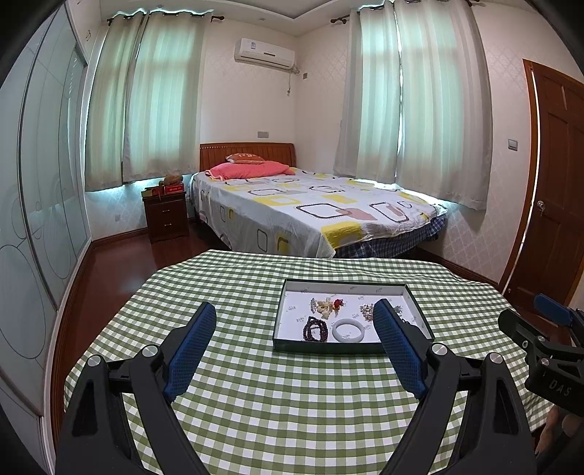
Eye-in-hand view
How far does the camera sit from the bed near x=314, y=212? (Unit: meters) 1.024 meters
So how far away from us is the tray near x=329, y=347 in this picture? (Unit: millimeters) 381 millimeters
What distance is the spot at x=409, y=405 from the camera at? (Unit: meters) 0.267 meters
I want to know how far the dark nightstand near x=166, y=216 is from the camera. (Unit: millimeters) 1976 millimeters
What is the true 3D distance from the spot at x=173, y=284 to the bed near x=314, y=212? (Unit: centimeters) 68.3 centimeters
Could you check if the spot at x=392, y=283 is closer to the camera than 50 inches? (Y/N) Y
